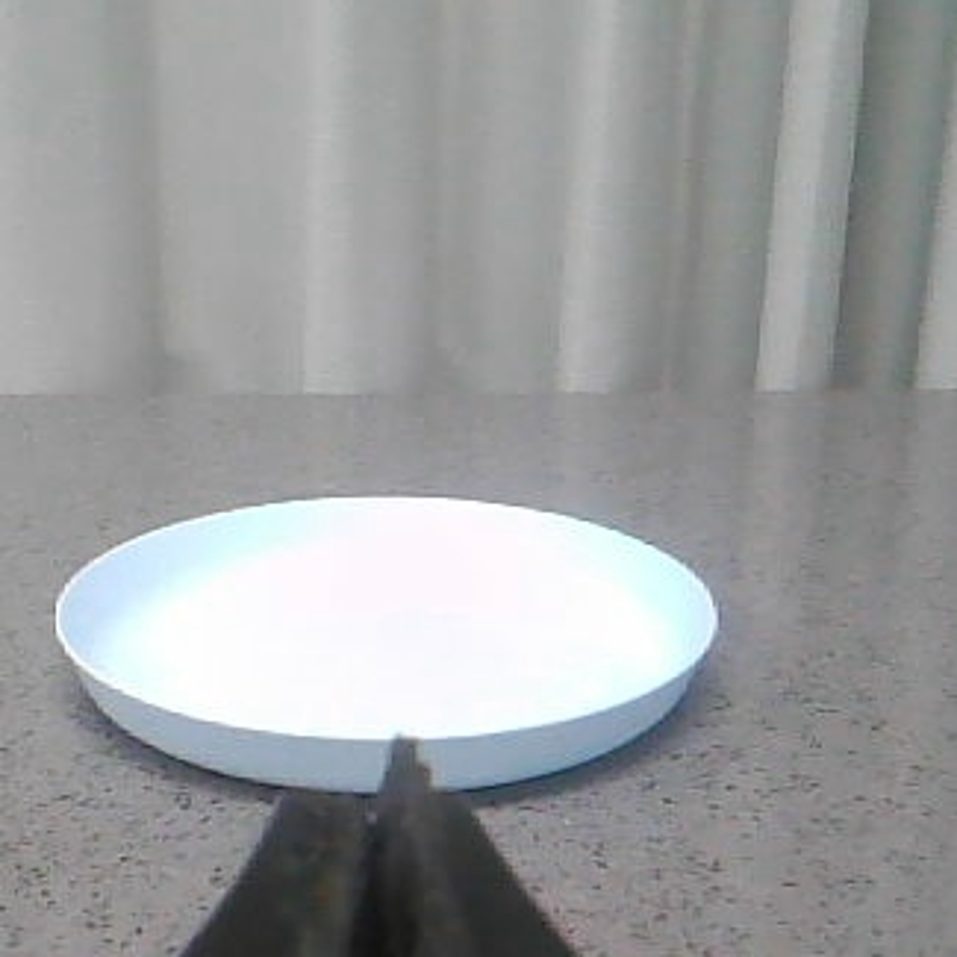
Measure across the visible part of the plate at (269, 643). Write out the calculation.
Actual span ≈ 17.3 cm
Edge pixels: (63, 644), (708, 644)
Span in pixels = 708 - 63 = 645 px
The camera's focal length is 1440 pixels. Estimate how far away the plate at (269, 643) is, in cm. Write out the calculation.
Distance = focal length × actual span / span in pixels = 1440 × 17.3 / 645 = 38.6 cm
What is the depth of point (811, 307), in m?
0.73
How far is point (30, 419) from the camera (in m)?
0.69
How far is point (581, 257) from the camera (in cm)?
72.6
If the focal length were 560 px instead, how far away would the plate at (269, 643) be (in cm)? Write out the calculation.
Distance = focal length × actual span / span in pixels = 560 × 17.3 / 645 = 15.0 cm
